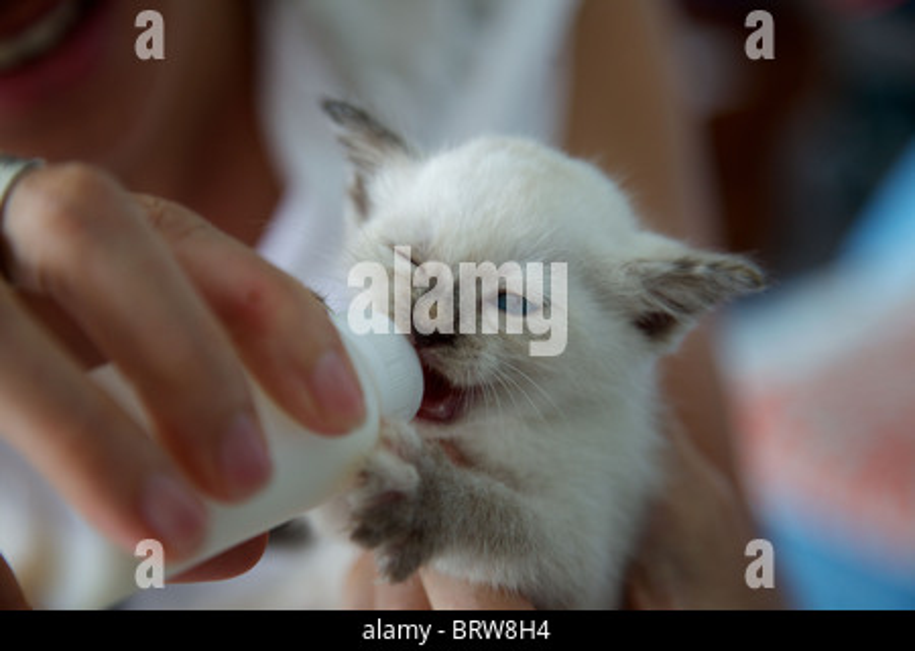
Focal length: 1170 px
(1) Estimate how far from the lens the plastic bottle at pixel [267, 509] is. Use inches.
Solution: 8.4 inches.
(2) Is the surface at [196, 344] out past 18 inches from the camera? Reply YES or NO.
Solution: NO.
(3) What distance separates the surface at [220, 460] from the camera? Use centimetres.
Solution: 19.8 centimetres.
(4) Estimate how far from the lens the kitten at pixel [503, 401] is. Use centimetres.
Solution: 27.2 centimetres.
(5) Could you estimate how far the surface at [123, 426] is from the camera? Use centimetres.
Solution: 19.1 centimetres.
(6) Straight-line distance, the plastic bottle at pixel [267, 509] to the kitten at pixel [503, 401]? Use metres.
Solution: 0.076 metres.
